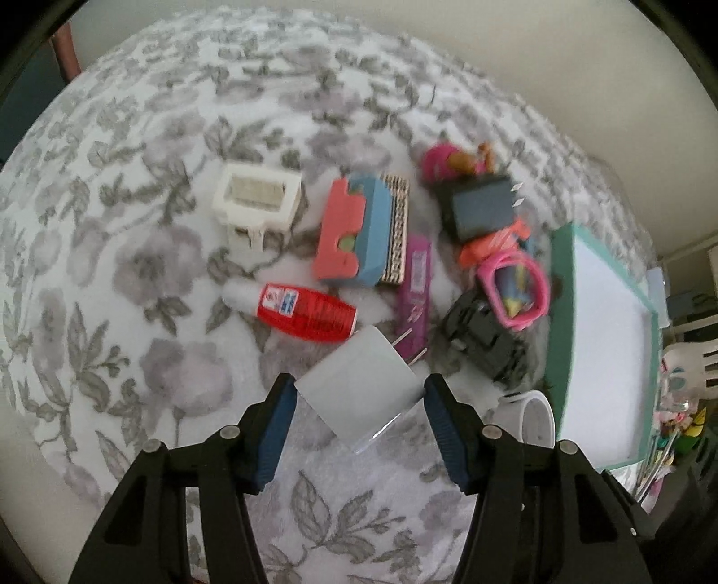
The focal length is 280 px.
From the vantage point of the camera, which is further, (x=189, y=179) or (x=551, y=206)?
(x=551, y=206)

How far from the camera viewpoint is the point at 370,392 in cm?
10.6

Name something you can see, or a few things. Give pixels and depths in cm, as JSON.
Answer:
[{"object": "white charger", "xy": [361, 391], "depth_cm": 10.6}, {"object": "red-and-blue block", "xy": [355, 234], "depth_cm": 14.8}, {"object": "red bottle", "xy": [305, 310], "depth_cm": 14.2}, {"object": "purple stick", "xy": [415, 288], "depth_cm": 16.6}, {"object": "floral cloth", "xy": [135, 270], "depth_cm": 13.8}, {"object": "white clip", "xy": [256, 200], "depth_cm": 14.6}]

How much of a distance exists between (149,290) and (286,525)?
0.170m

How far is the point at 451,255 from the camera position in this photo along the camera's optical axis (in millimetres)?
188

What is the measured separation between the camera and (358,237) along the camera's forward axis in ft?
0.477

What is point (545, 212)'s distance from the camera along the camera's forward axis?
0.745ft

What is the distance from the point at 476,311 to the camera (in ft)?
0.511

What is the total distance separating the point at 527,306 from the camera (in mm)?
180

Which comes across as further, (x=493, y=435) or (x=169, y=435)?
(x=169, y=435)

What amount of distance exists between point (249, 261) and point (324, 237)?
1.92 inches

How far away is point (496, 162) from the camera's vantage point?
225 millimetres

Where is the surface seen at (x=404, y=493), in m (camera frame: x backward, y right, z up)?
(-0.148, 0.030, -0.119)

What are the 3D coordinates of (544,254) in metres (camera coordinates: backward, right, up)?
(-0.214, 0.175, 0.051)

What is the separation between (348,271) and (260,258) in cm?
5.8

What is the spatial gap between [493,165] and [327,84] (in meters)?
0.176

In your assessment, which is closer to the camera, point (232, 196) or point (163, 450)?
point (163, 450)

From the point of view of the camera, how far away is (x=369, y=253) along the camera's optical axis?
0.465ft
